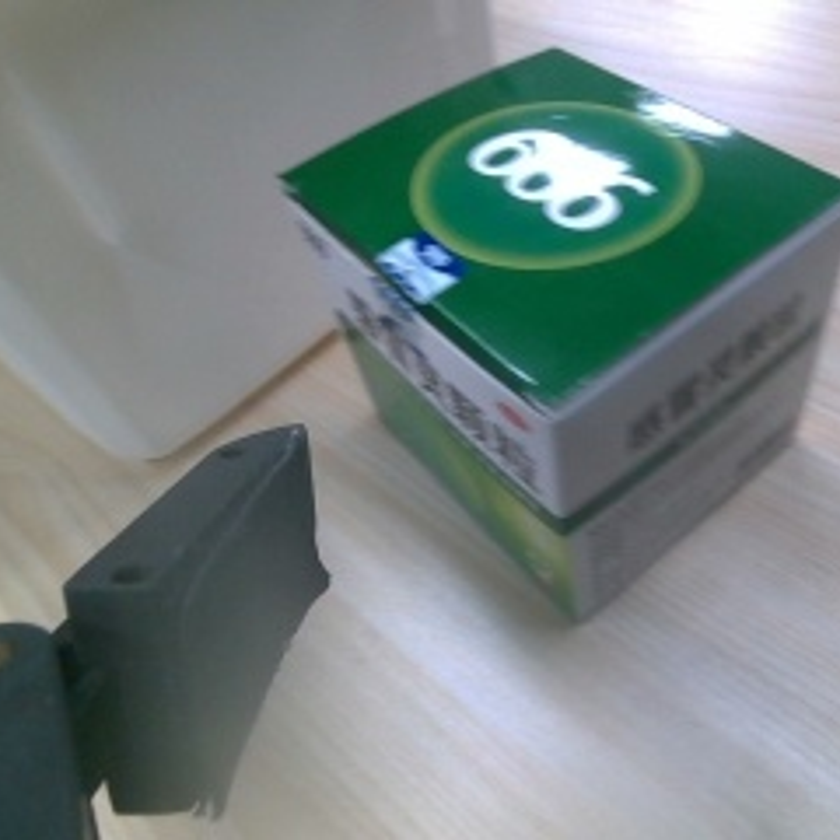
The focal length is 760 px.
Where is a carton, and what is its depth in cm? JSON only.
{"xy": [579, 306], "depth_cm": 12.2}
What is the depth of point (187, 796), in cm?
6.8
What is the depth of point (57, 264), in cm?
15.5
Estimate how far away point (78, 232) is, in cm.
15.5
